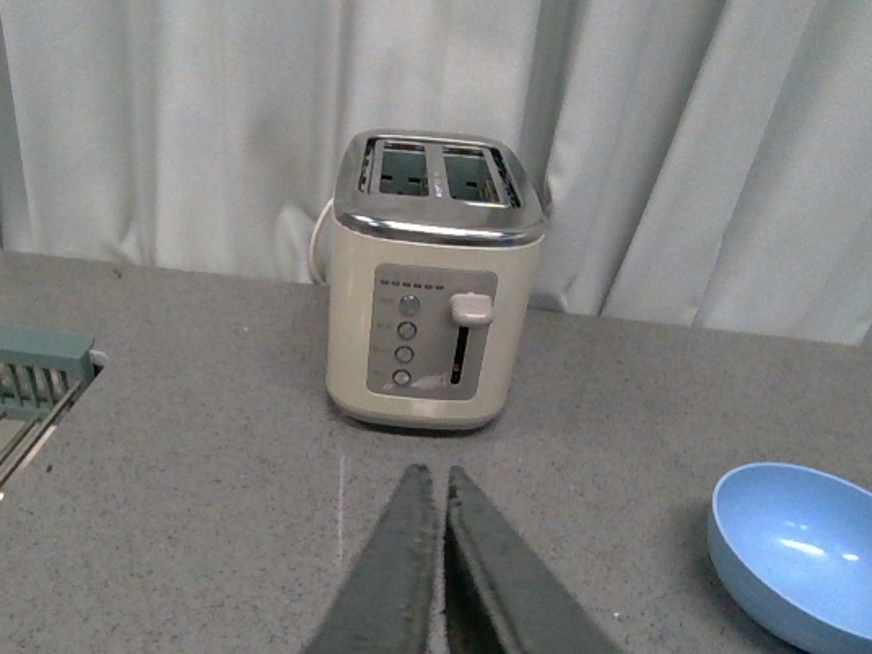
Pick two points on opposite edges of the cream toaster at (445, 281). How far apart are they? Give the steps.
Physical span ≈ 14.3 cm
Endpoints: (330, 271), (529, 289)
Span in the image = sqrt((529 - 330)^2 + (289 - 271)^2) = 200 px
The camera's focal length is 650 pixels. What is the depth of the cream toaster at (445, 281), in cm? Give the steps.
Distance = focal length * physical span / span in the image = 650 * 14.3 / 200 = 46.5 cm
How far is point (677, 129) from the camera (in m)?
0.597
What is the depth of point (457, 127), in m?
0.633
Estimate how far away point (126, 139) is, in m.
0.699
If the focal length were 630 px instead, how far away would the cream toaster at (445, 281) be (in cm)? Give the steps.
Distance = focal length * physical span / span in the image = 630 * 14.3 / 200 = 45.0 cm
